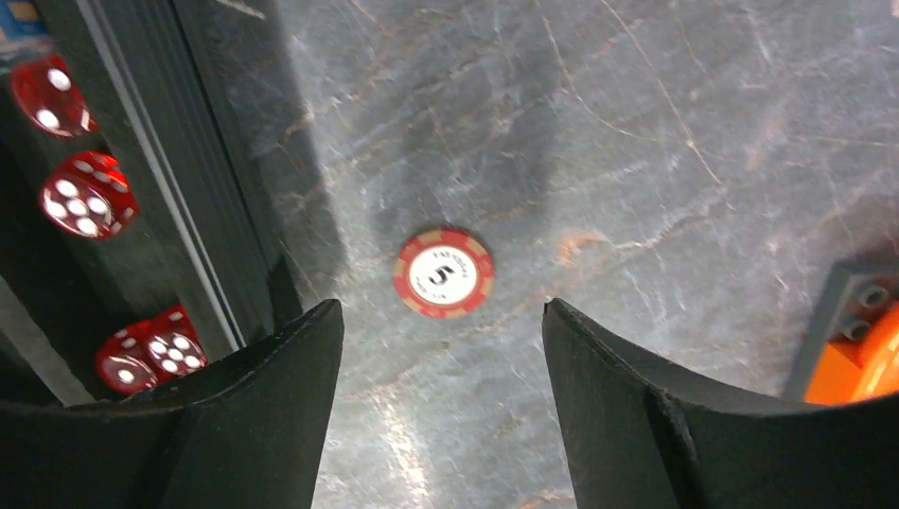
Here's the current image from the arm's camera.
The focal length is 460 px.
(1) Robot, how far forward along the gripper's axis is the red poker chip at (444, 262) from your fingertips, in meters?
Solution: About 0.030 m.
